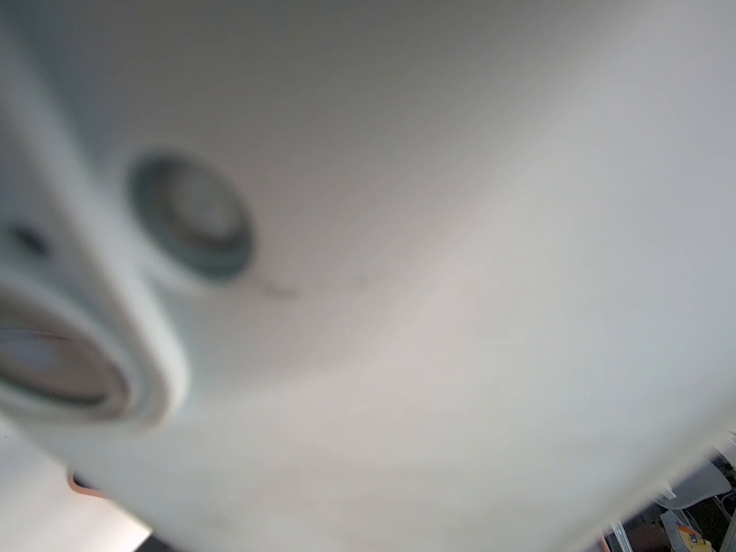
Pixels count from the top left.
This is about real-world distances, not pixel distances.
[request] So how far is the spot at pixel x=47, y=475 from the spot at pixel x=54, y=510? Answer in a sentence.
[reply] Going straight from the spot at pixel x=47, y=475 to the spot at pixel x=54, y=510 covers 2.7 centimeters.
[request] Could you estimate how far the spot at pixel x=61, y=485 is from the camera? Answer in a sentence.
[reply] The spot at pixel x=61, y=485 has a depth from the camera of 22.9 centimeters.
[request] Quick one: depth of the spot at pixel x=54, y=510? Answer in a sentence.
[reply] The distance between the lens and the spot at pixel x=54, y=510 is 21.8 centimeters.
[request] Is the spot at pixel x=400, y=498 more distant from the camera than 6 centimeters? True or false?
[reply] true
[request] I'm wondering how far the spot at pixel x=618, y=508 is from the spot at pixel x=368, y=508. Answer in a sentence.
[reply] The actual distance between the spot at pixel x=368, y=508 and the spot at pixel x=618, y=508 is close to 10.8 centimeters.
